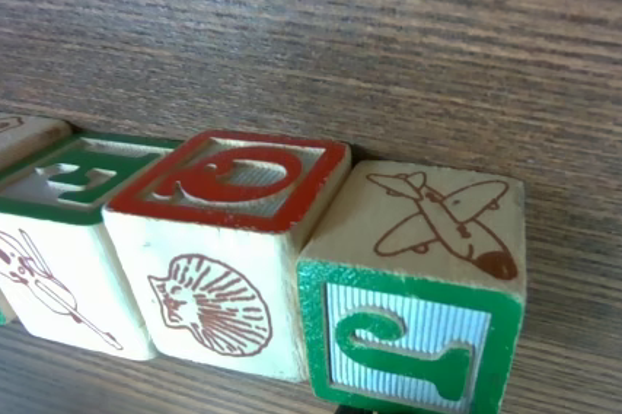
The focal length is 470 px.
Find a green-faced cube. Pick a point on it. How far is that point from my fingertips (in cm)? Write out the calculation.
Where the fingertips would meet: at (373, 411), depth ≈ 9.5 cm
Green-faced cube: at (26, 215), depth ≈ 7.0 cm
Ahead = object depth - fingertip depth = 7.0 - 9.5 = -2.5 cm
Right of the fingertips ≈ -5.2 cm
Down from the fingertips ≈ -3.8 cm
Total distance = √(ahead² + right² + down²) = √((-2.5)² + (-5.2)² + (-3.8)²) = 6.9 cm
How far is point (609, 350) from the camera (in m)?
0.095
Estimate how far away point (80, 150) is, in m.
0.088
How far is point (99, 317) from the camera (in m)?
0.079
